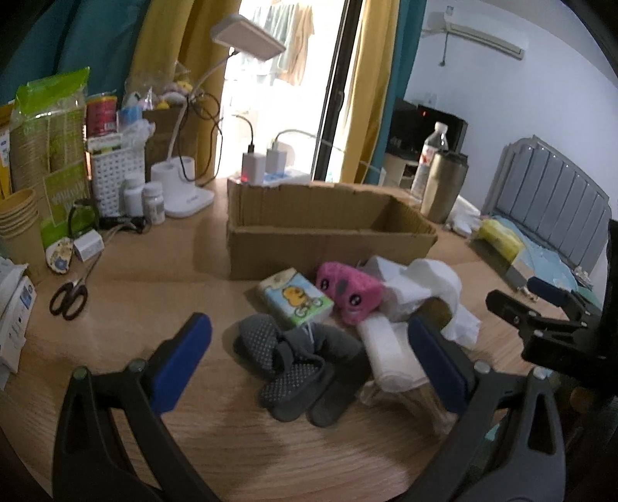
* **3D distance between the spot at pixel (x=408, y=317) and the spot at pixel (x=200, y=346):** 0.21 metres.
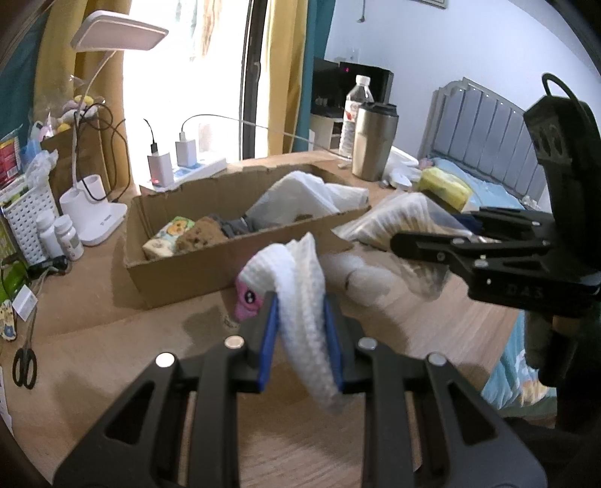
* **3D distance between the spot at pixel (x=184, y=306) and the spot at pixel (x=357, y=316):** 0.17 metres.
